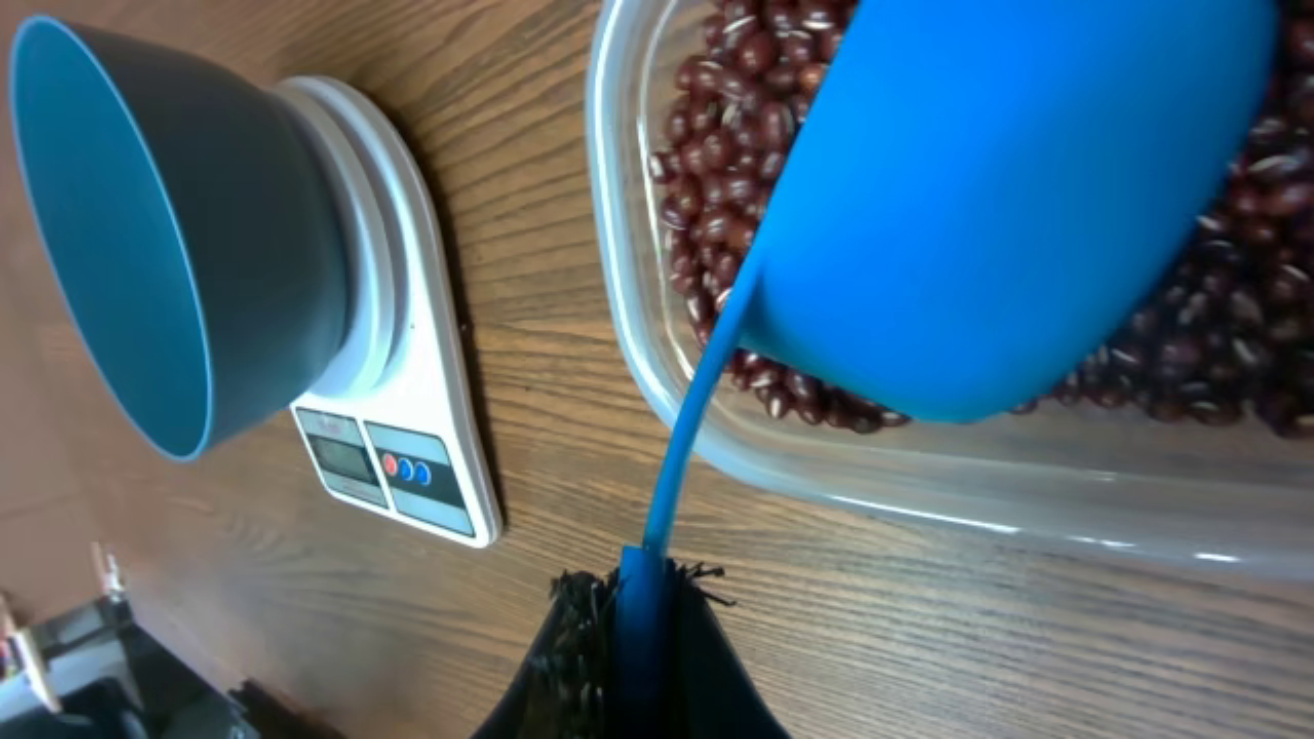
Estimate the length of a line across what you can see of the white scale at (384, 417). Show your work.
Physical size ~ 21.6 cm
Edge pixels: (314, 78), (408, 523)
Apparent size = sqrt((408 - 314)**2 + (523 - 78)**2) = 455 px
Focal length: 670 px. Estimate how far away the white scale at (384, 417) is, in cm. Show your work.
Depth = focal length * physical size / apparent size = 670 * 21.6 / 455 = 31.8 cm
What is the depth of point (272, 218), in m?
0.23
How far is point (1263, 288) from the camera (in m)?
0.10
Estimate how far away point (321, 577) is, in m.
0.48
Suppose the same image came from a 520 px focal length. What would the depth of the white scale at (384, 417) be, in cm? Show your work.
Depth = focal length * physical size / apparent size = 520 * 21.6 / 455 = 24.7 cm
